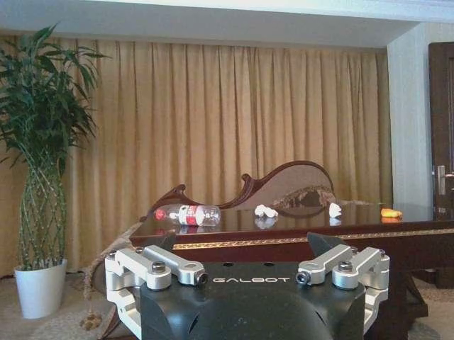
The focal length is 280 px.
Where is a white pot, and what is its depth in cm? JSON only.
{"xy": [40, 287], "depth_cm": 196.3}
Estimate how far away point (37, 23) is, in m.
2.332
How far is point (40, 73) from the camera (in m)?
2.119
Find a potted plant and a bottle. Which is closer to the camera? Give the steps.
Potted plant: at (45, 110), depth ≈ 199.2 cm
Bottle: at (186, 215), depth ≈ 86.1 cm
Comparison: 86.1 < 199.2
Answer: bottle
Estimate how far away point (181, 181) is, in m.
2.854
